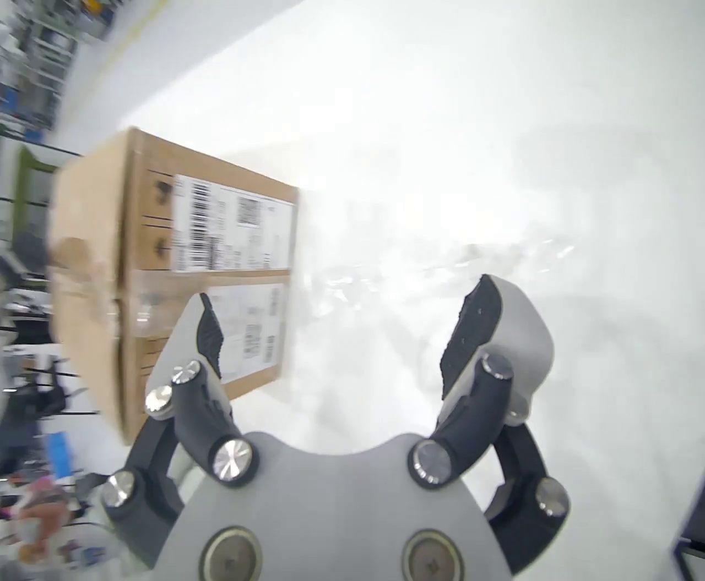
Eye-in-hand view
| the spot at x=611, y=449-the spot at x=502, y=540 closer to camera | the spot at x=502, y=540 |
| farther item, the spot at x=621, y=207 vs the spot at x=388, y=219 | the spot at x=388, y=219 |
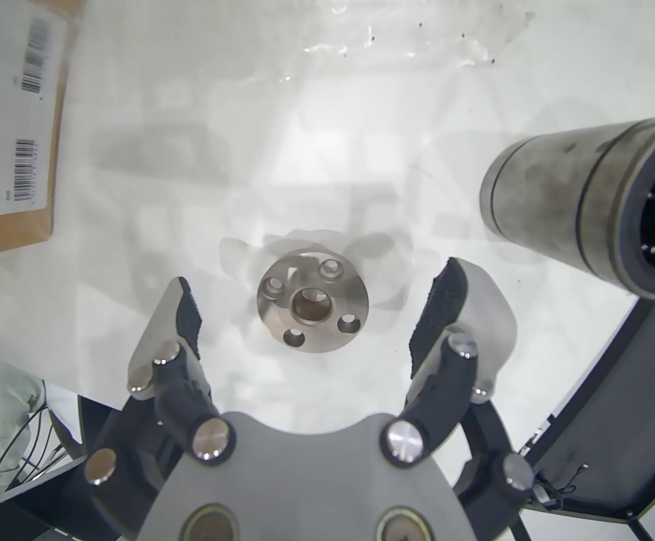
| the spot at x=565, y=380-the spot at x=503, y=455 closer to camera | the spot at x=503, y=455 |
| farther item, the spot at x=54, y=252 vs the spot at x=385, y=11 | the spot at x=54, y=252 |
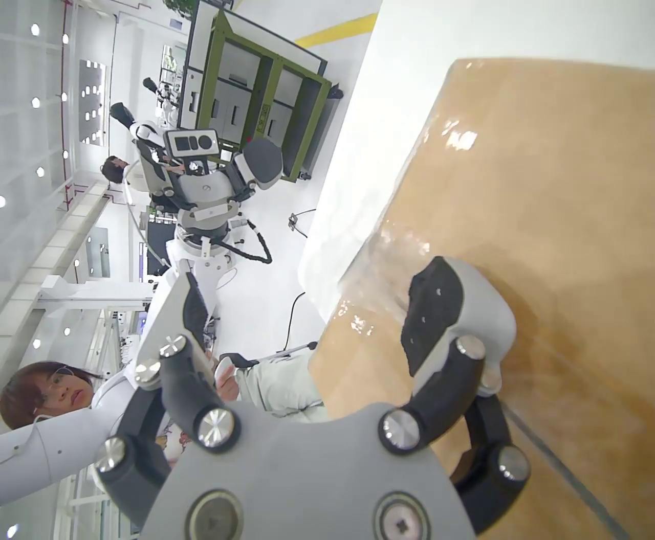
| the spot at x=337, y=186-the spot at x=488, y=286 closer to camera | the spot at x=488, y=286 |
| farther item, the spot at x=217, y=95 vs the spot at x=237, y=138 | the spot at x=237, y=138 |
